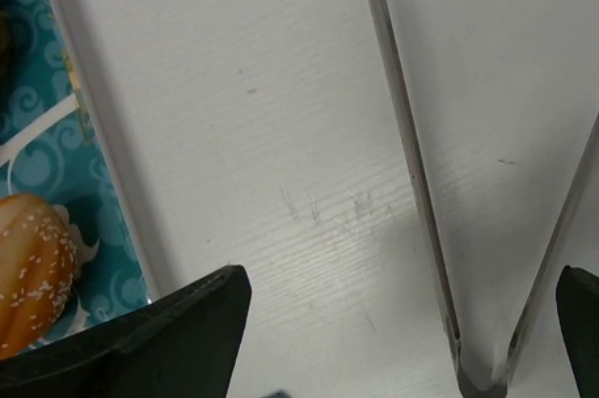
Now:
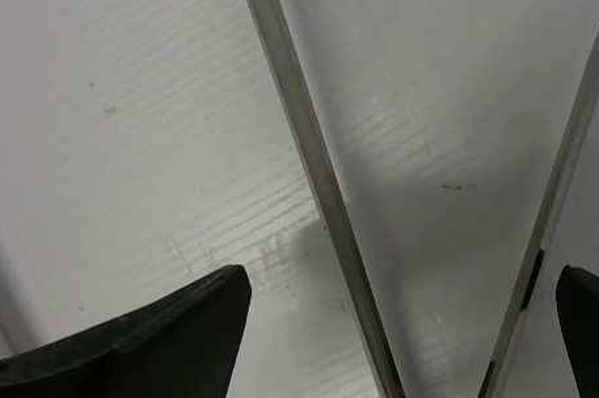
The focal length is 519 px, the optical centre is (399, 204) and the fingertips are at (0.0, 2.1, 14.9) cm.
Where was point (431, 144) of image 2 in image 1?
[493, 130]
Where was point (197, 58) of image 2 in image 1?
[322, 55]
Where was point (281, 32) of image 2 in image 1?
[390, 42]
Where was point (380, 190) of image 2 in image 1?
[452, 162]
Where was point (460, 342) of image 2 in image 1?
[506, 281]
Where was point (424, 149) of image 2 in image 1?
[487, 132]
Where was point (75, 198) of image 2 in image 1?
[215, 155]
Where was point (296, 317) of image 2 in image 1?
[377, 256]
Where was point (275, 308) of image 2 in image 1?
[360, 248]
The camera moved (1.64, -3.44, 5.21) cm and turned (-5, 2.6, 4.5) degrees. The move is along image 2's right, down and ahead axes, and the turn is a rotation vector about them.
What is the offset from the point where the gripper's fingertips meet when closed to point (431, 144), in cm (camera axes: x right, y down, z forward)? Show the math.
In image 1: (493, 130)
Lens distortion: small
Corrected for the turn = (493, 130) rotated by (5, -2.6, -4.5) degrees = (462, 77)
Shift in y = 77 - 144 = -67 px
Pixels from centre = 77 - 204 = -127 px
Depth = (focal length · move down - pixels from centre · move ahead) / shift = (519 · (-3.44) - (-127) · 5.21) / (-67) = (-1785.36 - (-661.67)) / (-67) = -1123.69 / (-67) = 16.8 cm
Right of the camera = (x - centre x) · depth / focal length = (431 - 399) · 16.8 / 519 = 1.0 cm
Down from the camera = (y - centre y) · depth / focal length = (144 - 204) · 16.8 / 519 = -1.9 cm
From the fingertips = (right, down, depth) - fingertips = (1.0, -1.9, 16.8) - (0.0, 2.1, 14.9) = (1.0, -4.0, 1.9) cm
Between the fingers? no
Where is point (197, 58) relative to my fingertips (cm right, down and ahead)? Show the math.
In image 1: (322, 55)
Lens distortion: small
Corrected for the turn = (322, 55) rotated by (5, -2.6, -4.5) degrees = (281, 11)
Shift in x = 281 - 197 = 84 px
Pixels from centre = 281 - 399 = -118 px
Depth = (focal length · move right - pixels from centre · move ahead) / shift = (519 · 1.64 - (-118) · 5.21) / 84 = (851.16 - (-614.78)) / 84 = 1465.94 / 84 = 17.5 cm
Right of the camera = (x - centre x) · depth / focal length = (197 - 399) · 17.5 / 519 = -6.8 cm
Down from the camera = (y - centre y) · depth / focal length = (58 - 204) · 17.5 / 519 = -4.9 cm
From the fingertips = (right, down, depth) - fingertips = (-6.8, -4.9, 17.5) - (0.0, 2.1, 14.9) = (-6.8, -7.0, 2.6) cm
Between the fingers? no
